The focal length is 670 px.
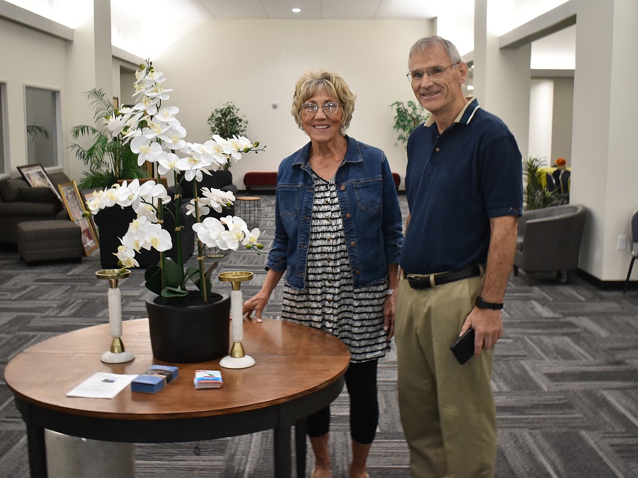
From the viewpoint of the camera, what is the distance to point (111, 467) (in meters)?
2.26

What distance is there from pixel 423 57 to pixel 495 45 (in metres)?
8.40

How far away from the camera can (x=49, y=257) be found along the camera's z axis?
7.76 meters

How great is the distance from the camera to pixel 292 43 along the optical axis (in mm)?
15985

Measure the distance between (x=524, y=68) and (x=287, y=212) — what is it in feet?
27.5

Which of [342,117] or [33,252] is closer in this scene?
[342,117]

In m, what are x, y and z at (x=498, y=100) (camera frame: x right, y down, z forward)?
(2.66, -2.05, 9.92)

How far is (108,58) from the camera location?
36.3 feet

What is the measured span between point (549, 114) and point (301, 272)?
17334mm

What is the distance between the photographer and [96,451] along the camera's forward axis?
223 cm

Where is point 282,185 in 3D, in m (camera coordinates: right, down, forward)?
(-0.13, -0.20, 2.45)

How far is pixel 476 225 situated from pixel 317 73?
2.51 feet

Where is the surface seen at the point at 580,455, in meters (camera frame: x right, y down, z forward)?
(1.19, 0.99, 3.06)

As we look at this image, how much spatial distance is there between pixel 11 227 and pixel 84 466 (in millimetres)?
7012

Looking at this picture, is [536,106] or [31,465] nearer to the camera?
[31,465]

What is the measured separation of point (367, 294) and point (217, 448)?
4.11 ft

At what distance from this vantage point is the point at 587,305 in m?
5.88

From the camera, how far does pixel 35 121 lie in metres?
10.2

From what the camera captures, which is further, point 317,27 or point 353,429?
point 317,27

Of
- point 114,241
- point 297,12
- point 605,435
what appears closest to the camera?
point 605,435

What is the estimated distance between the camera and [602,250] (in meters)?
6.36

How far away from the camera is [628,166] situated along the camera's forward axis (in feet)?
20.4

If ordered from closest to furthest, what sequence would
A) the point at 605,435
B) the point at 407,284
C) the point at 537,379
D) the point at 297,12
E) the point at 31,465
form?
1. the point at 31,465
2. the point at 407,284
3. the point at 605,435
4. the point at 537,379
5. the point at 297,12
